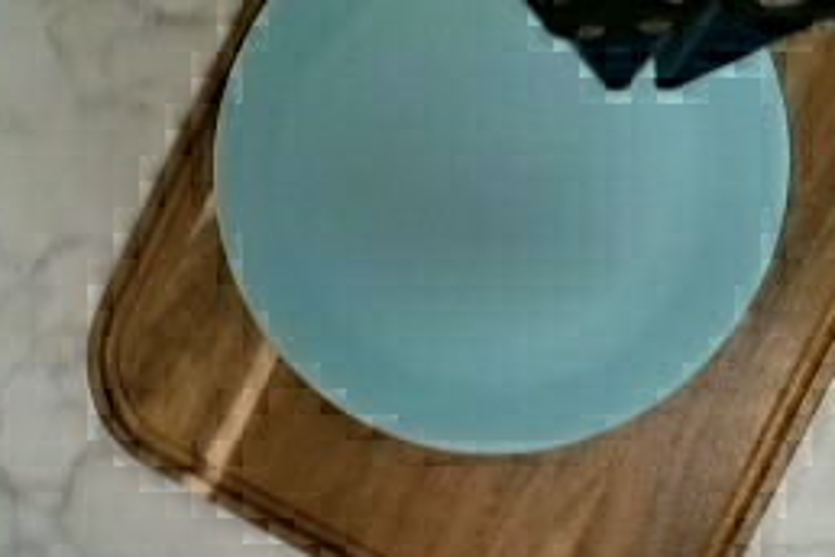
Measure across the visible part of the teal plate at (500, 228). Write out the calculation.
Real size ≈ 24.6 cm
Opposite edges: (222, 120), (744, 304)
Size in pixels = √((744 - 222)² + (304 - 120)²) = 553 px
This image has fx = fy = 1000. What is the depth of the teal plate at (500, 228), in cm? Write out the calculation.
Distance = focal length · real size / size in pixels = 1000 · 24.6 / 553 = 44.5 cm
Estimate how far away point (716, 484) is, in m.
0.442
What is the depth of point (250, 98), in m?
0.457
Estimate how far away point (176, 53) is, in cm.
49.7
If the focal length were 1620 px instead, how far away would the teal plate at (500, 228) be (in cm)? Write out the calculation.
Distance = focal length · real size / size in pixels = 1620 · 24.6 / 553 = 72.1 cm
